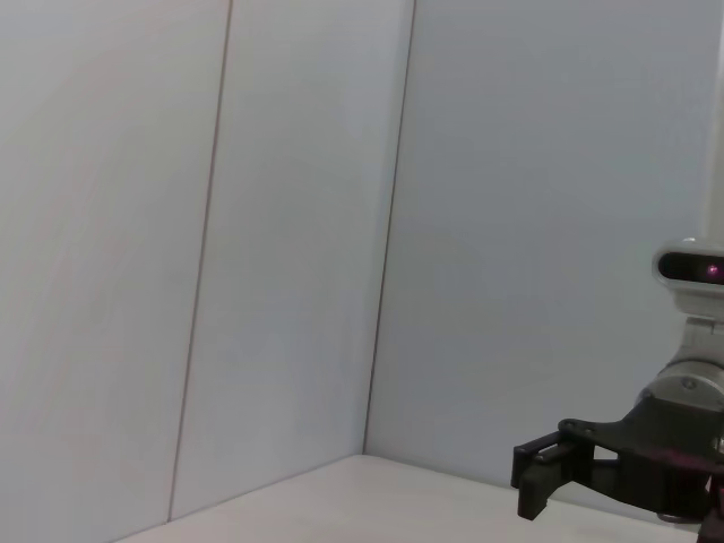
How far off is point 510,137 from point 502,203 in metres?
0.09

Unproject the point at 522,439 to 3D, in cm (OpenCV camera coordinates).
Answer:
(21.3, 21.0, 88.0)

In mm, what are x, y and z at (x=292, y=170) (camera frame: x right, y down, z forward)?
(-67, -113, 746)

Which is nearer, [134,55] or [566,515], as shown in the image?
[134,55]

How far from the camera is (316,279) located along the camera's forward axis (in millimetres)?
807

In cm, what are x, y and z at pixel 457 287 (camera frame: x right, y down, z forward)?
(13.9, 1.8, 92.5)

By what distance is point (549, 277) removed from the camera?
881mm

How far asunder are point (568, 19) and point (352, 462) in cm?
63.7

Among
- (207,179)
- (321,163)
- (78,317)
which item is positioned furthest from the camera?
(321,163)

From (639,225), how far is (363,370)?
0.40 m

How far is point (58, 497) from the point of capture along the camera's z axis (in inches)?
20.25

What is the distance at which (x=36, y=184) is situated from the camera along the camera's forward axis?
47.4 cm

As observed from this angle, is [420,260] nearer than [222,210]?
No

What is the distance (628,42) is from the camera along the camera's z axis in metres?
0.86

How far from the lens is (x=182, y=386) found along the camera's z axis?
620 millimetres

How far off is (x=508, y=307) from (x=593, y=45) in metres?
0.35

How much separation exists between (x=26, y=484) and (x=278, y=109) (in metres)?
0.42

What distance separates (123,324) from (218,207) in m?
0.15

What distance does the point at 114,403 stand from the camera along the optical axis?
0.55 m

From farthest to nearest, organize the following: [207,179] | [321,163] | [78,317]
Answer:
[321,163], [207,179], [78,317]

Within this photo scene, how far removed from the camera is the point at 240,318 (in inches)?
27.01

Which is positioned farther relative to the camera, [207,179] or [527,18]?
[527,18]

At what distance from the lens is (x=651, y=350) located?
82.9 cm
